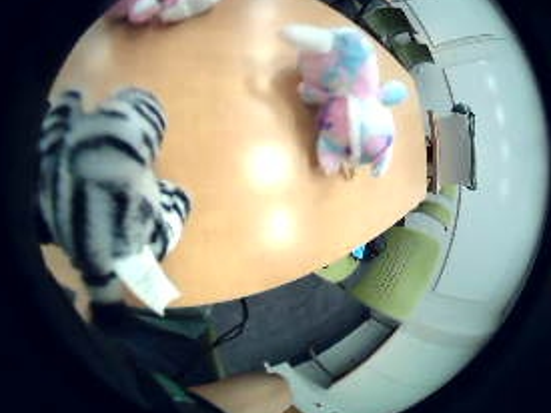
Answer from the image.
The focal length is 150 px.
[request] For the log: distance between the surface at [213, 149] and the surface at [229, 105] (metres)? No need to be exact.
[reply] 0.04 m.
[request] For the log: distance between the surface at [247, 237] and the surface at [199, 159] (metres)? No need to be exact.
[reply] 0.08 m.
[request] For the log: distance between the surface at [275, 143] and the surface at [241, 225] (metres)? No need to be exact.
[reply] 0.08 m.
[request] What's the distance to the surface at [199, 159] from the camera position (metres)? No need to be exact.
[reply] 0.10 m.
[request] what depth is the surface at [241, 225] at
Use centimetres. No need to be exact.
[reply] 13 cm.
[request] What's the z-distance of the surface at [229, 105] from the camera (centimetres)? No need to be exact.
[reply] 10 cm.
